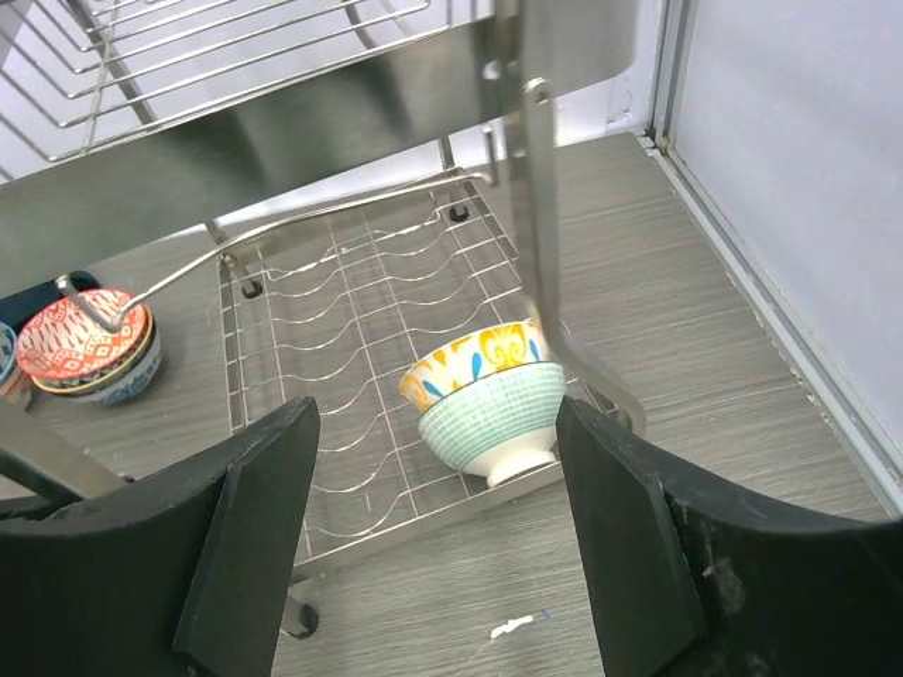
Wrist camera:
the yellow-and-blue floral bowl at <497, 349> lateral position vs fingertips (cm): 3.7 right
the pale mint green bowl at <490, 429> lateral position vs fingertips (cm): 3.2 right
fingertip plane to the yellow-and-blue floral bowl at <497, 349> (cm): 15.1
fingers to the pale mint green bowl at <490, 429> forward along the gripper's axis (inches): 4.1
